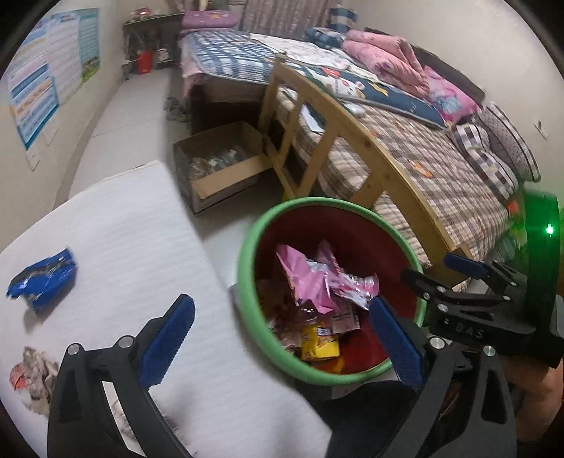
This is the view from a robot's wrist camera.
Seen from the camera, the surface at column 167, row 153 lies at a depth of 93.0 centimeters.
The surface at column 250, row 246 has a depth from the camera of 22.2 centimeters.
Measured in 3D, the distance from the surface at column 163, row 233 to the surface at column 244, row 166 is 51.9 centimeters.
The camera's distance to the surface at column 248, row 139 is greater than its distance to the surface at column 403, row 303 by 49.3 centimeters.
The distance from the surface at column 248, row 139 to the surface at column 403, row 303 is 74.6 centimeters.
